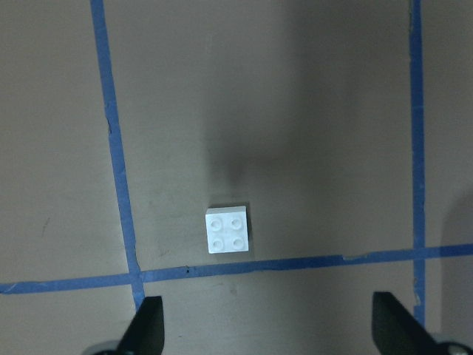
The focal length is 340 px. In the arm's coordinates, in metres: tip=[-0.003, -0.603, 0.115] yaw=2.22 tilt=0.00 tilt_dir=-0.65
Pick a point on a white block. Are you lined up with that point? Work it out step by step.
White block: pixel (227, 227)
Where the gripper would land: (255, 230)
Error right in the image ≈ -0.022 m
Error up in the image ≈ 0.008 m
Image right, in the arm's axes = (cos(yaw), sin(yaw)) = (cos(2.22), sin(2.22)) = (-0.605, 0.797)
Image up, in the arm's axes = (-sin(yaw), cos(yaw)) = (-0.797, -0.605)
Move = error right × image right + error up × image up = -0.022 × (-0.605, 0.797) + 0.008 × (-0.797, -0.605) = (0.007, -0.022) m
Target = tip + move = (-0.003, -0.603) + (0.007, -0.022) = (0.004, -0.625) m
Length of the move = √(0.007² + (-0.022)²) = 0.023 m
Lined up (within 0.02 m)? 0.023 ≥ 0.02, so no
